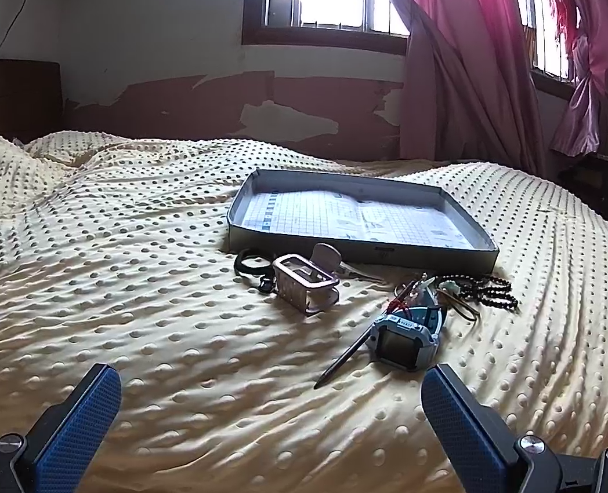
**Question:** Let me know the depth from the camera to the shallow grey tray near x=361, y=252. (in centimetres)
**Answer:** 40.4 centimetres

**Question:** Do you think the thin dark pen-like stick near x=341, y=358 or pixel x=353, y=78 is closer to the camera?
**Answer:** the thin dark pen-like stick near x=341, y=358

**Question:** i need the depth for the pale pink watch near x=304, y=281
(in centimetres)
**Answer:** 29.4 centimetres

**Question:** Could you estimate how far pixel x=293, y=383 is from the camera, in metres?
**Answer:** 0.240 metres

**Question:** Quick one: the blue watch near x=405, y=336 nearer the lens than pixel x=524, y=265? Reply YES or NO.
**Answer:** YES

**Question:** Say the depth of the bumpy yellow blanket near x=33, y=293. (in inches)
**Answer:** 9.9 inches

